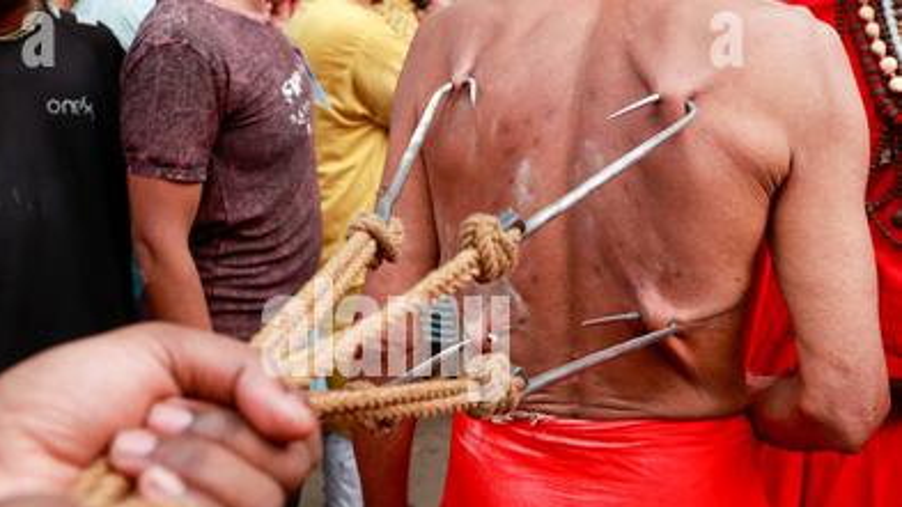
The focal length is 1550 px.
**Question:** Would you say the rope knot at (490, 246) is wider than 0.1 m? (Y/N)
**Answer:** N.

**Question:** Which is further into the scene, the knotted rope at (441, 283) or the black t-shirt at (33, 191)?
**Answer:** The black t-shirt.

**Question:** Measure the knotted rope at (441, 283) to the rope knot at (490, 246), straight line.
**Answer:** 0.10 m.

